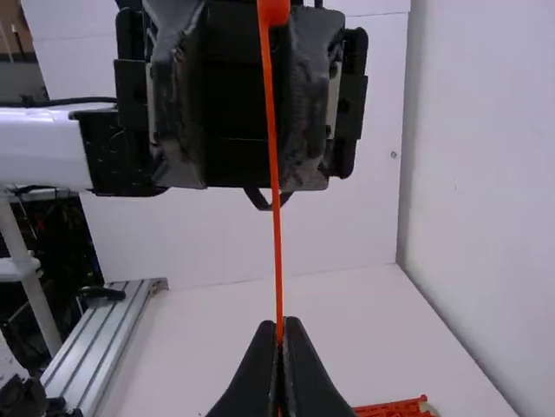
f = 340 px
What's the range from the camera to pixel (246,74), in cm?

13.0 centimetres

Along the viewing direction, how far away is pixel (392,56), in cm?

73.2 centimetres

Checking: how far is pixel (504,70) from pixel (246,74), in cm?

53.4 centimetres

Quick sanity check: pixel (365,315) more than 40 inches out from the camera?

No

